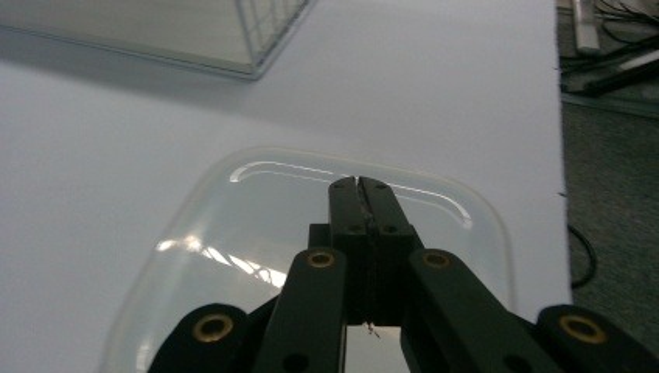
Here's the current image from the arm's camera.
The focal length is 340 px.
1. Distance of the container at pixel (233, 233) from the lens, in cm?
20.4 cm.
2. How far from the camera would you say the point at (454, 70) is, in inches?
11.0 in.
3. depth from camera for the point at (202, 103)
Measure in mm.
270 mm.
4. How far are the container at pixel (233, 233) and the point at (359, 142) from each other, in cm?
10.6 cm.
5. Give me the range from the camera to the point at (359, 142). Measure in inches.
9.5 in.
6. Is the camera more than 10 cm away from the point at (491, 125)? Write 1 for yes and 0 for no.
1
